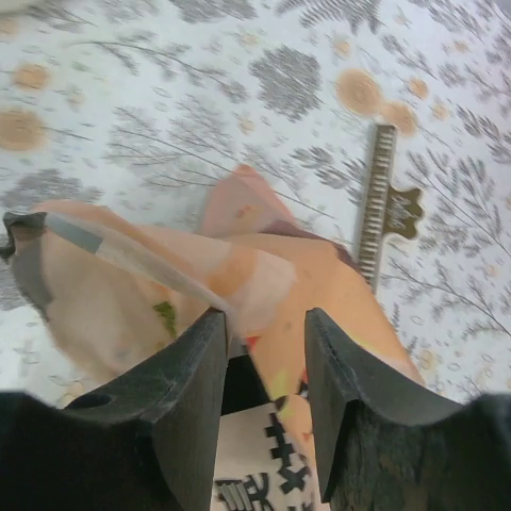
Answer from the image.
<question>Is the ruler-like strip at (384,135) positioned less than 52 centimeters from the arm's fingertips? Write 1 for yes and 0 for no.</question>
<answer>1</answer>
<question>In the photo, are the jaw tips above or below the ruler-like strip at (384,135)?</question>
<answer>below</answer>
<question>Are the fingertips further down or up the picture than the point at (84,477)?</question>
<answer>up</answer>
